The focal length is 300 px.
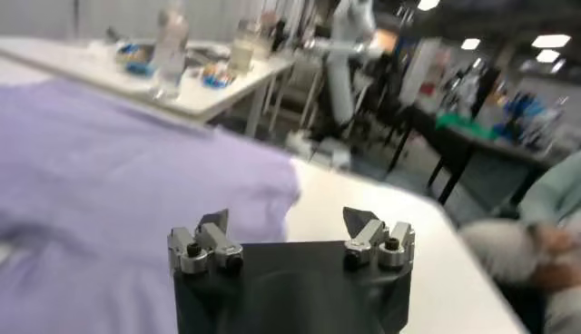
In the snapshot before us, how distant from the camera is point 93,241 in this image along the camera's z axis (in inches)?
10.85

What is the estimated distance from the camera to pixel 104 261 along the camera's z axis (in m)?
0.262

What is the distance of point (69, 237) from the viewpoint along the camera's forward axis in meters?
0.273

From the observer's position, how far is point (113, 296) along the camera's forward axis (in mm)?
239

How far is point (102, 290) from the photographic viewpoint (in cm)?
24.1

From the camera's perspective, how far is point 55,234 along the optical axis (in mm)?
272

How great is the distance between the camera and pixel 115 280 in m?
0.250

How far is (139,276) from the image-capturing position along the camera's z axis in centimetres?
25.9
